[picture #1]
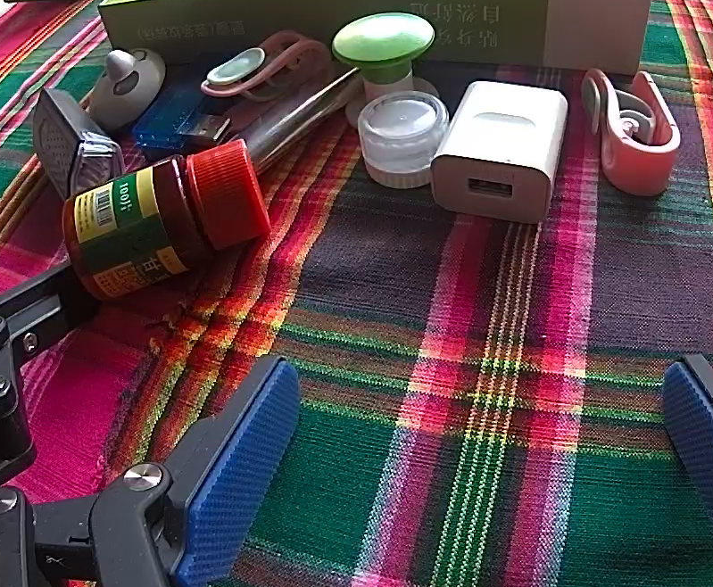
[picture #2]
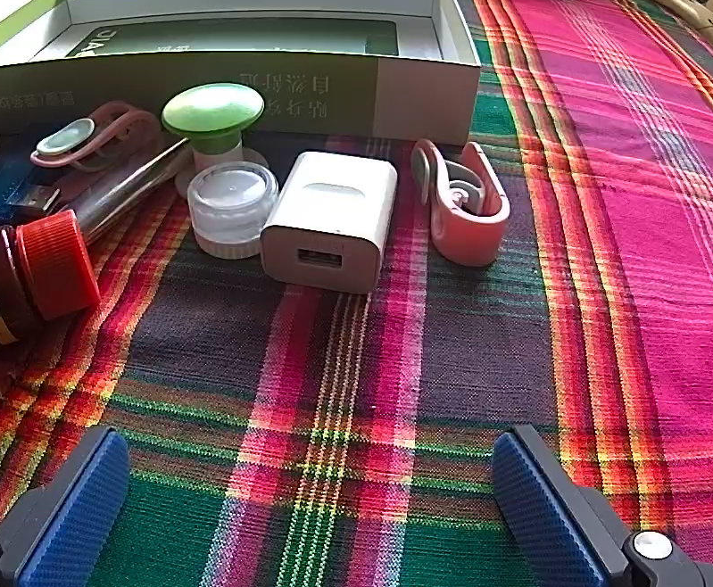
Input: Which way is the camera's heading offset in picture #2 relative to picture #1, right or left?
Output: right
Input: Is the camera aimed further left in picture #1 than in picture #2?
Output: yes
